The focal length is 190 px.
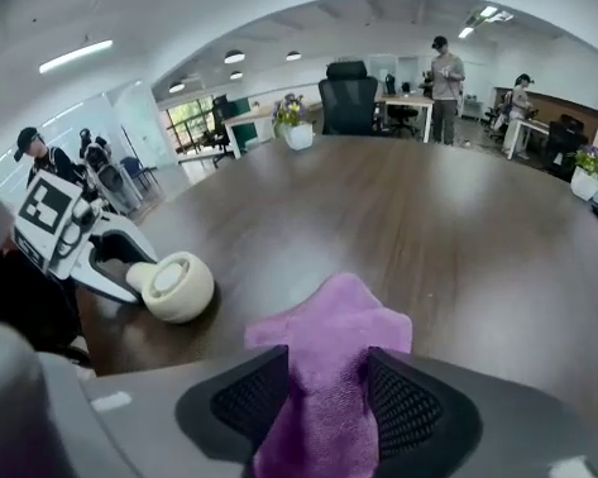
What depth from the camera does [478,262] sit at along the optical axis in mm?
156

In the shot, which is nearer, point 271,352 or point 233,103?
point 271,352

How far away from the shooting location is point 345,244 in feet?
0.725

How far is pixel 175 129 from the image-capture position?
4.374m

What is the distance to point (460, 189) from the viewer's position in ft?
0.876

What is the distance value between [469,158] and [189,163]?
520.3cm

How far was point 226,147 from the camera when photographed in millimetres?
3437

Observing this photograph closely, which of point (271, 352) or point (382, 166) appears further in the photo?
point (382, 166)

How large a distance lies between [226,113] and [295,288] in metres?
3.862

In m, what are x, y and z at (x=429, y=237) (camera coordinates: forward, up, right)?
(0.200, 0.005, 0.158)

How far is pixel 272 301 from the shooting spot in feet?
0.601

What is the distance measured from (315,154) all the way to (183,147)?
5726 mm

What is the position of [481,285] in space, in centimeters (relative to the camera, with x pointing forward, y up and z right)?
(13.7, -4.4, 18.2)

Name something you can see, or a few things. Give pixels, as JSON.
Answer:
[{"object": "purple cloth", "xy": [330, 331]}]

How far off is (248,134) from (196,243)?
3.618 metres

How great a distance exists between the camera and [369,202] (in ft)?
0.907

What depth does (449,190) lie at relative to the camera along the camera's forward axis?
269 mm

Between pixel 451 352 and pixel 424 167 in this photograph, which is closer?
pixel 451 352
